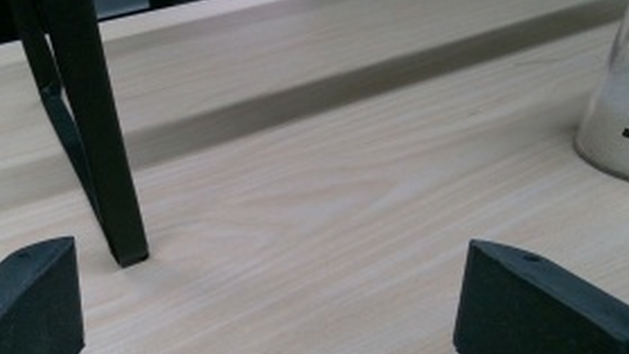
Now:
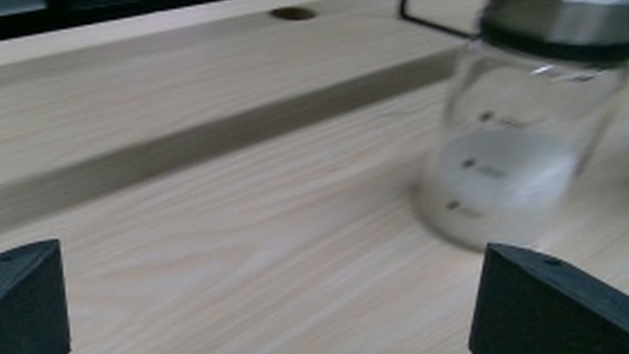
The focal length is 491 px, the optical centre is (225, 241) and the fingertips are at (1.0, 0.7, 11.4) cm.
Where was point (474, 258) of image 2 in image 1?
out of view
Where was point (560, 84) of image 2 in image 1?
out of view
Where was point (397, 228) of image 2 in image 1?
[554, 165]
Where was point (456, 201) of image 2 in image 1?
out of view
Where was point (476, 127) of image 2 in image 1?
out of view
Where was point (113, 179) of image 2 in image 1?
[248, 123]
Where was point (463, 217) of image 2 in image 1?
out of view
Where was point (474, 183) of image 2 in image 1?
out of view
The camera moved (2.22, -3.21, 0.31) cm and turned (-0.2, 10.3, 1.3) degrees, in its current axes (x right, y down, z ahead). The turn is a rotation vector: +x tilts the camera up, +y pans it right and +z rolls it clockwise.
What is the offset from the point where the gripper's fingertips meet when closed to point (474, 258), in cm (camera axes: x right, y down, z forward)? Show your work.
In image 1: out of view, so can't triangulate
Depth ~ 22.7 cm
Right of the camera = (x - centre x) * depth / focal length = (474 - 225) * 22.7 / 491 = 11.5 cm
Down from the camera = (y - centre y) * depth / focal length = (258 - 241) * 22.7 / 491 = 0.8 cm
From the fingertips = (right, down, depth) - fingertips = (11.5, 0.8, 22.7) - (1.0, 0.7, 11.4) = (10.5, 0.1, 11.3) cm
Is that point where the fingertips would close? no
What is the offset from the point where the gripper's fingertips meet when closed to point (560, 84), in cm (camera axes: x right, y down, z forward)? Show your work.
In image 1: out of view, so can't triangulate
Depth ~ 18.8 cm
Right of the camera = (x - centre x) * depth / focal length = (560 - 225) * 18.8 / 491 = 12.8 cm
Down from the camera = (y - centre y) * depth / focal length = (84 - 241) * 18.8 / 491 = -6.0 cm
From the fingertips = (right, down, depth) - fingertips = (12.8, -6.0, 18.8) - (1.0, 0.7, 11.4) = (11.8, -6.7, 7.4) cm
Is that point where the fingertips would close? no
